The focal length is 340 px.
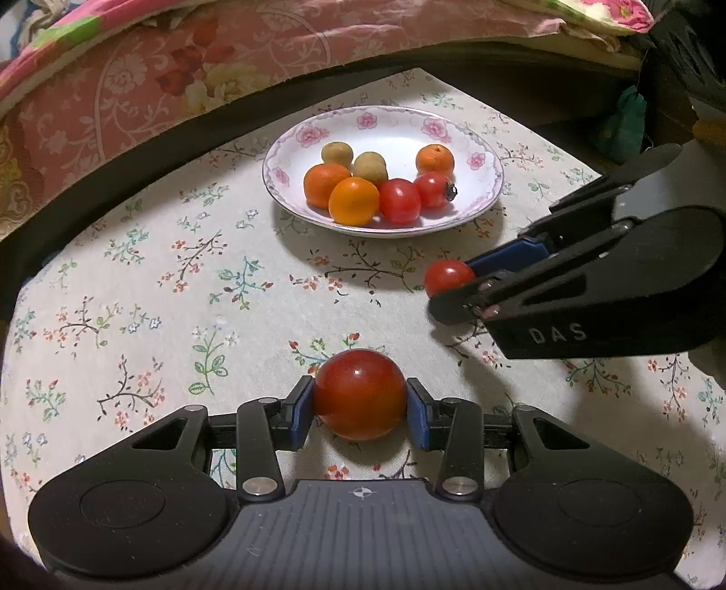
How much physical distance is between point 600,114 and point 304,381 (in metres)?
1.195

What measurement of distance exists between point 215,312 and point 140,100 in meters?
0.227

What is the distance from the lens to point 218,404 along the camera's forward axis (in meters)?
0.165

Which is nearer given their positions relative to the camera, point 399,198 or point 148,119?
point 399,198

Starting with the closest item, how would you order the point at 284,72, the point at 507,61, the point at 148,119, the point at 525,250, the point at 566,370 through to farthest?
the point at 525,250 < the point at 566,370 < the point at 148,119 < the point at 284,72 < the point at 507,61

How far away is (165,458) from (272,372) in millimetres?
117

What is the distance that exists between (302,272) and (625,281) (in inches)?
7.32

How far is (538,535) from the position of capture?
0.140ft

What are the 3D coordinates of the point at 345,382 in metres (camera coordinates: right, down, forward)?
(-0.006, 0.029, 0.130)

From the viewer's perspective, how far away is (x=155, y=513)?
45mm

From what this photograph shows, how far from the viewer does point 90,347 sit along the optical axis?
182 mm

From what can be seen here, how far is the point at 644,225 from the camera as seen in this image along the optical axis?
7.6cm

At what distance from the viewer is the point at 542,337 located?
9.2 cm

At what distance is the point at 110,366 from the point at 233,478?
11.5cm

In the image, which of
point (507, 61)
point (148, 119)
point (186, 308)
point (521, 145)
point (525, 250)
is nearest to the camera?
point (525, 250)

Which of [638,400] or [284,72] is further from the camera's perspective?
[284,72]

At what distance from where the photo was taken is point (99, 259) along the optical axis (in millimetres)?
229

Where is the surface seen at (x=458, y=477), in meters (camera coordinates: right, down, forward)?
(0.020, 0.035, 0.062)

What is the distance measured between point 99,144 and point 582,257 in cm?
37.0

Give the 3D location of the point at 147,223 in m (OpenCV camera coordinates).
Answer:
(-0.192, -0.075, 0.252)

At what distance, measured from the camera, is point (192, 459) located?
67 mm

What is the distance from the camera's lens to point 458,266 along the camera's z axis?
176 millimetres

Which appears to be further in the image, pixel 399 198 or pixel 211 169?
pixel 211 169
